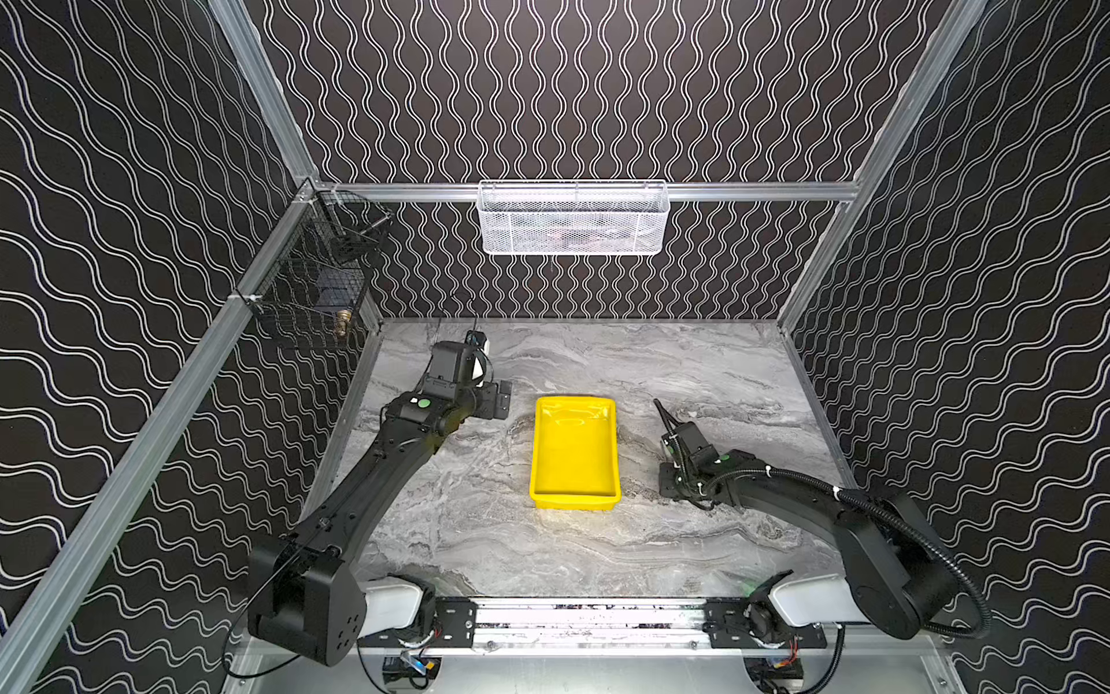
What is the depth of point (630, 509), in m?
0.893
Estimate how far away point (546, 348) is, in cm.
117.2
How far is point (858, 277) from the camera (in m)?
0.963
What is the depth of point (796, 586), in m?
0.612
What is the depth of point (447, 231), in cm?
105.7
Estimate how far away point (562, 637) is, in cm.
75.0
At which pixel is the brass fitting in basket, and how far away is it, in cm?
(343, 315), 82.9 cm
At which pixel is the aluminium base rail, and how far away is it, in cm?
(652, 624), 77.2 cm
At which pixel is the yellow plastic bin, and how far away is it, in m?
(576, 465), 0.930 m
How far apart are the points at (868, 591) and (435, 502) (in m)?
0.739
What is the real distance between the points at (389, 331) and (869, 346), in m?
1.405
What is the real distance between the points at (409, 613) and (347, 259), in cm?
71.3
